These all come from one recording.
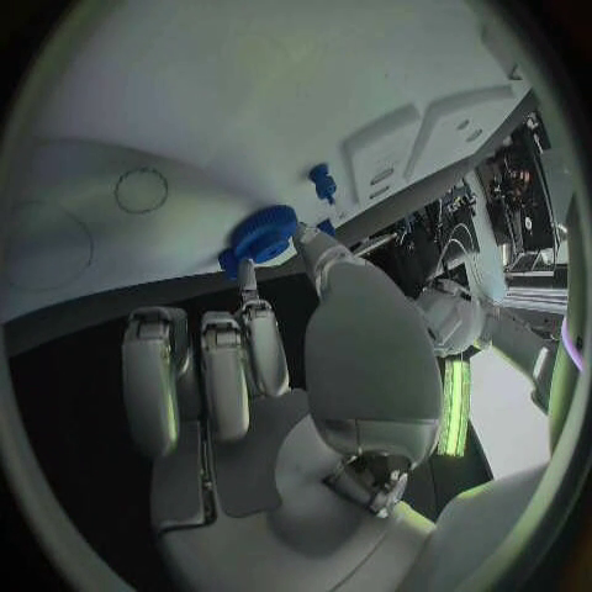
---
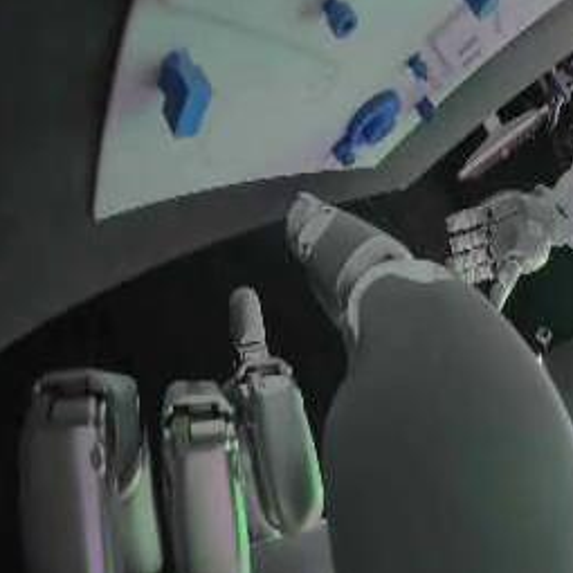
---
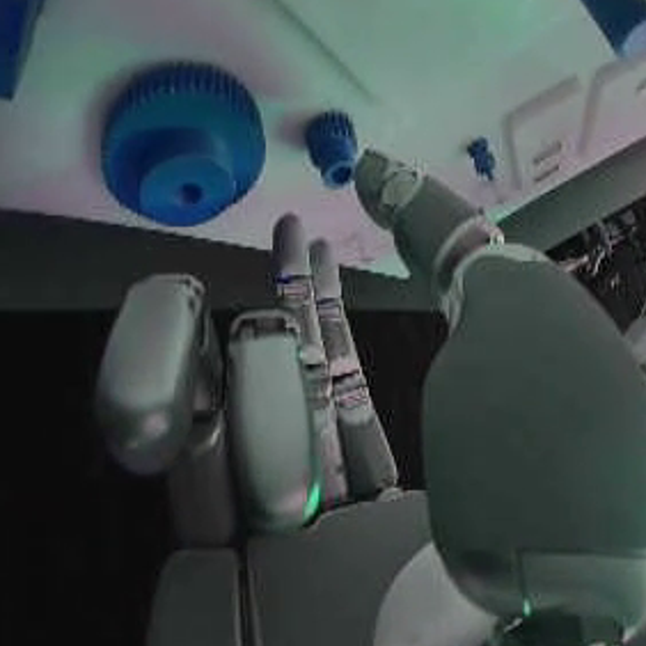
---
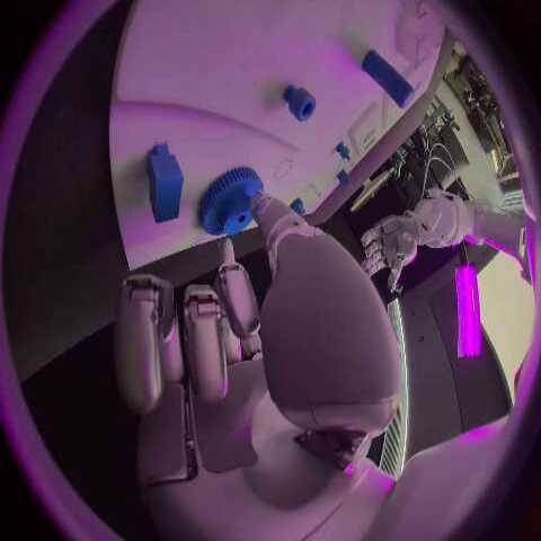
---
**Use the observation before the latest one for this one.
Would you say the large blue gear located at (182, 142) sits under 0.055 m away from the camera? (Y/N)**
N

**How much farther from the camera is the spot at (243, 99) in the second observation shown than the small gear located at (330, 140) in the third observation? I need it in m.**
0.051 m

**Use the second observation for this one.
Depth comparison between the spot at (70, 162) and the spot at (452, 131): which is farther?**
The spot at (452, 131)

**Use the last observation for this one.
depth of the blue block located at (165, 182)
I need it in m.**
0.049 m

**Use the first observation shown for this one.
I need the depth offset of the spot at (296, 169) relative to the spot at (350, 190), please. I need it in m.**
-0.058 m

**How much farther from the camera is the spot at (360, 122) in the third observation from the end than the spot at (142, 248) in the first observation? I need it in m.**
0.191 m

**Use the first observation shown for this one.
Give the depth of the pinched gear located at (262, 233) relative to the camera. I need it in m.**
0.132 m

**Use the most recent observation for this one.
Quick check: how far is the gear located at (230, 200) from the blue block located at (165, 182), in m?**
0.067 m

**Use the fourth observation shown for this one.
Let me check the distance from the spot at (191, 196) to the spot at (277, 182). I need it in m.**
0.102 m

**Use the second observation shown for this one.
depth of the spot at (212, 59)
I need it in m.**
0.136 m

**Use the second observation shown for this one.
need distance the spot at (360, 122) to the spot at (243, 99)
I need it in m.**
0.137 m

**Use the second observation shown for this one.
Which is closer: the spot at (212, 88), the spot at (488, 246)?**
The spot at (212, 88)

